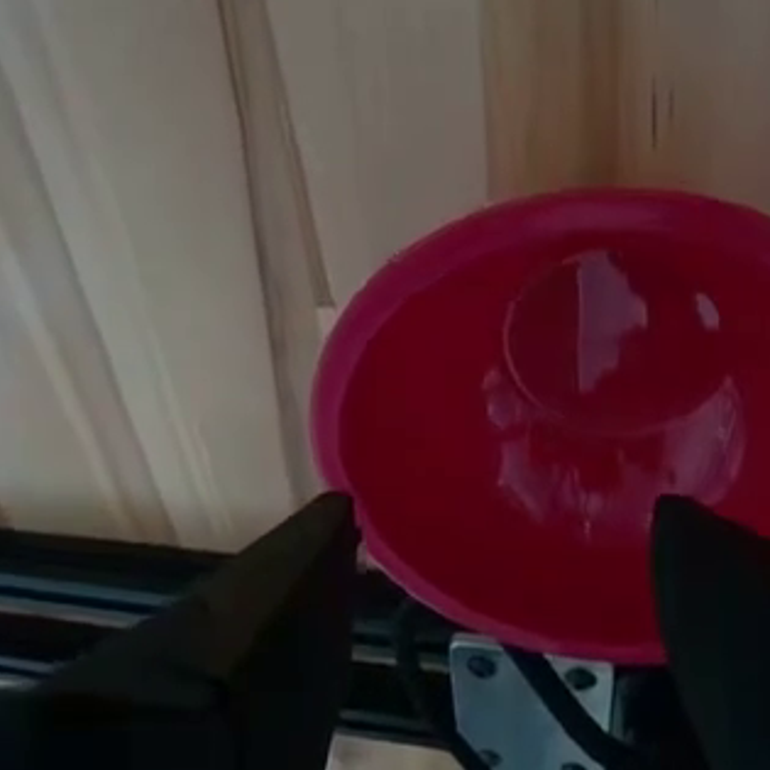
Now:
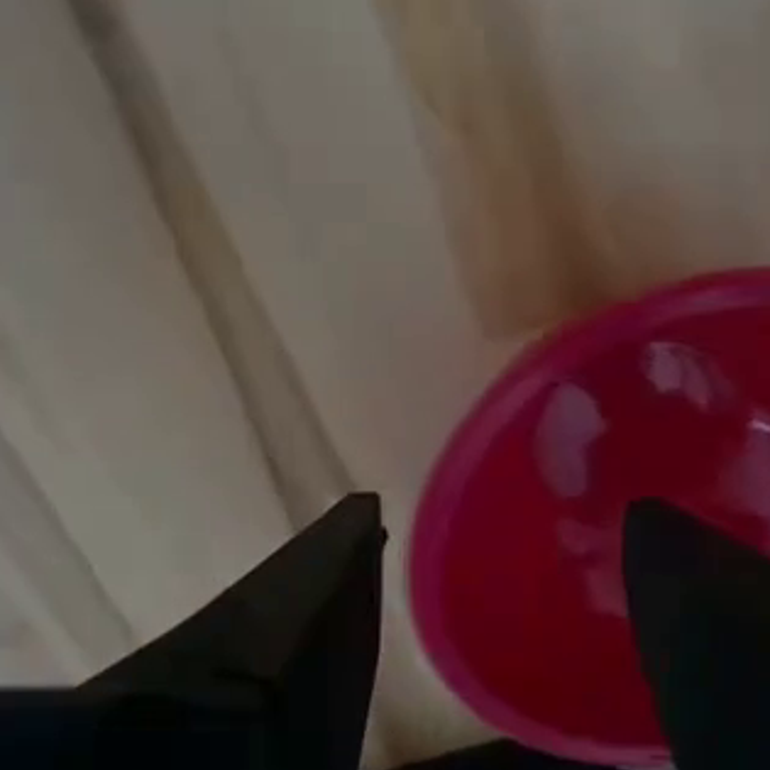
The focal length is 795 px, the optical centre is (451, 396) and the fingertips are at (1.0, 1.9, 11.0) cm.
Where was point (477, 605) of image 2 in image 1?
[376, 432]
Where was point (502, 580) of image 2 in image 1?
[412, 419]
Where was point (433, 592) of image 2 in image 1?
[336, 400]
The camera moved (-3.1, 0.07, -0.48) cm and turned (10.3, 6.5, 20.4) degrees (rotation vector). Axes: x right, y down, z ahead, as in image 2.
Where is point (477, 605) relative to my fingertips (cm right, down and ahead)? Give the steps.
In image 1: (376, 432)
Lens distortion: small
Corrected for the turn = (376, 432) rotated by (-10.3, -6.5, -20.4) degrees = (326, 619)
Disparity in x = 326 − 477 = -151 px
Pixels from centre = 326 − 451 = -125 px
Depth = (focal length × move right − pixels from centre × move ahead) / disparity = (795 × (-3.1) − (-125) × (-0.48)) / (-151) = (-2464.5 − 60) / (-151) = -2524.5 / (-151) = 16.7 cm
Right of the camera = (x − centre x) × depth / focal length = (477 − 451) × 16.7 / 795 = 0.5 cm
Down from the camera = (y − centre y) × depth / focal length = (605 − 396) × 16.7 / 795 = 4.4 cm
Offset = (right, down, depth) − fingertips = (0.5, 4.4, 16.7) − (1.0, 1.9, 11.0) = (-0.5, 2.5, 5.7) cm
Between the fingers? no
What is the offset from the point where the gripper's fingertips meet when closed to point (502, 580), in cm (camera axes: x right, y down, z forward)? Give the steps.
In image 1: (412, 419)
Lens distortion: small
Corrected for the turn = (412, 419) rotated by (-10.3, -6.5, -20.4) degrees = (357, 592)
Disparity in x = 357 − 502 = -145 px
Pixels from centre = 357 − 451 = -94 px
Depth = (focal length × move right − pixels from centre × move ahead) / disparity = (795 × (-3.1) − (-94) × (-0.48)) / (-145) = (-2464.5 − 45.12) / (-145) = -2509.62 / (-145) = 17.3 cm
Right of the camera = (x − centre x) × depth / focal length = (502 − 451) × 17.3 / 795 = 1.1 cm
Down from the camera = (y − centre y) × depth / focal length = (580 − 396) × 17.3 / 795 = 4.0 cm
Offset = (right, down, depth) − fingertips = (1.1, 4.0, 17.3) − (1.0, 1.9, 11.0) = (0.1, 2.1, 6.3) cm
Between the fingers? no
